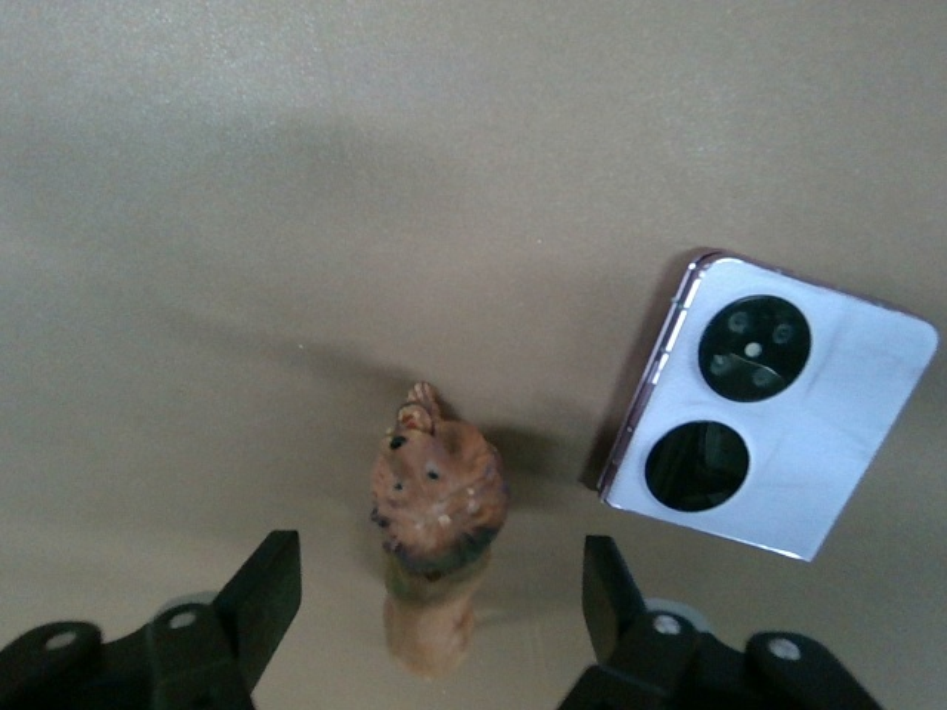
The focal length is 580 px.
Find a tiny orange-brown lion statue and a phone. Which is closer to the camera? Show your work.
Tiny orange-brown lion statue: pixel (438, 488), depth ≈ 11.8 cm
Phone: pixel (777, 383), depth ≈ 16.6 cm
Compare the depths: 11.8 < 16.6
Answer: tiny orange-brown lion statue
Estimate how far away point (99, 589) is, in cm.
21.7
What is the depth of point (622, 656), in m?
0.10
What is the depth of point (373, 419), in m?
0.19
